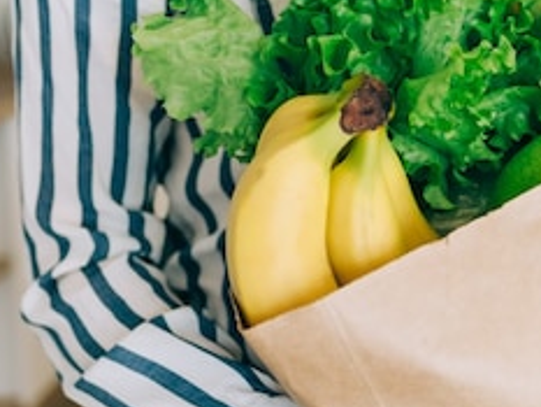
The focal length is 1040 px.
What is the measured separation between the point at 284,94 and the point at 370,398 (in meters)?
0.18

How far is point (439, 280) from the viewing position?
428 millimetres

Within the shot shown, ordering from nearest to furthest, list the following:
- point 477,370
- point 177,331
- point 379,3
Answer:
1. point 477,370
2. point 379,3
3. point 177,331

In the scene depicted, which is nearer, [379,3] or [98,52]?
[379,3]

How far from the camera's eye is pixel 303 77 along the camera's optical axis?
562 millimetres

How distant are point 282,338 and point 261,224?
0.17 ft

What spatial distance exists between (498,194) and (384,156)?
0.07m

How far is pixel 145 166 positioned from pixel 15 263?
171cm

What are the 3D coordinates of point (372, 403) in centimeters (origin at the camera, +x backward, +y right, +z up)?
(-46, 4, -9)

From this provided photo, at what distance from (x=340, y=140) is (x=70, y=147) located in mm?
307

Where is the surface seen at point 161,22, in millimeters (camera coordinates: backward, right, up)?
(-568, -58, 97)

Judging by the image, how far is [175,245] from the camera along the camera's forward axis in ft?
2.68

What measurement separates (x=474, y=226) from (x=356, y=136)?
0.08 meters

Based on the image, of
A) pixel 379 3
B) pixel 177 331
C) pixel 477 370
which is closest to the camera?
pixel 477 370

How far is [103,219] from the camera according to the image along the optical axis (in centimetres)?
75

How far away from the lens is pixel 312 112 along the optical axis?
1.64 feet

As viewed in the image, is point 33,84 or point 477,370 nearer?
point 477,370

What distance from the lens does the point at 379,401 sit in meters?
0.45

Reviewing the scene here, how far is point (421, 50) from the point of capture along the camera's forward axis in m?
0.51

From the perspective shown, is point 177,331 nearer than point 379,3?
No

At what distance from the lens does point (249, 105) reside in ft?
1.86

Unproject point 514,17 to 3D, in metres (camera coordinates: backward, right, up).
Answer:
(-0.53, 0.13, 0.10)

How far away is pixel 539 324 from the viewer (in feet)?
1.42
